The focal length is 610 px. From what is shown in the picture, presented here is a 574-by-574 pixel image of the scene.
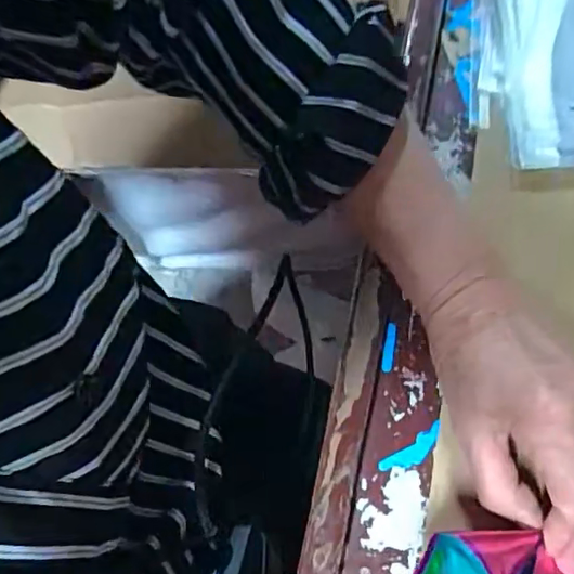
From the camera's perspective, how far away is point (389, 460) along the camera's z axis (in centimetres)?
32.3

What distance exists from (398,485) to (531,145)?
0.215m

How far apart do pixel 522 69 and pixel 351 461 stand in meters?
0.266

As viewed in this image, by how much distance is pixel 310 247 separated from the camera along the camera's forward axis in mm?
961

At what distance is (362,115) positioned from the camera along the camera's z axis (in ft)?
0.894

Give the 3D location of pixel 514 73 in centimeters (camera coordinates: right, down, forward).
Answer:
(14.6, -13.3, 38.9)

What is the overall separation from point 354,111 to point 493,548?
205 mm

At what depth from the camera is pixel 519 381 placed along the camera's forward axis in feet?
0.849

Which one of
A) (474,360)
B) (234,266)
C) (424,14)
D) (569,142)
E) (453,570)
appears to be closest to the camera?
(453,570)

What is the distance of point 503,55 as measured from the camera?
15.68 inches

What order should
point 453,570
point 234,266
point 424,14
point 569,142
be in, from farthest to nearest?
point 234,266, point 424,14, point 569,142, point 453,570

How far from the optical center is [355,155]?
278mm

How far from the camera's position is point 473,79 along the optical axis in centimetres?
39.6

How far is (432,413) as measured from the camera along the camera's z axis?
13.02 inches

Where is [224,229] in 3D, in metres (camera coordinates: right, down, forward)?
(-0.091, -0.085, 0.990)

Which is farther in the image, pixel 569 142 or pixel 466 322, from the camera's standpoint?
pixel 569 142

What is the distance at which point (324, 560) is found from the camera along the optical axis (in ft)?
0.970

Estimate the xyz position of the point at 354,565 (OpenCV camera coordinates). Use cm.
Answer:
(3.7, 15.0, 30.6)

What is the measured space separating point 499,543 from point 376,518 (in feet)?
0.242

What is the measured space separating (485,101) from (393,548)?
11.10 inches

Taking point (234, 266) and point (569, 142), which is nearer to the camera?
point (569, 142)

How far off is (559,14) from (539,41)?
0.92 inches

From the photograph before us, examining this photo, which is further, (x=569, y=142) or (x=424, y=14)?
(x=424, y=14)
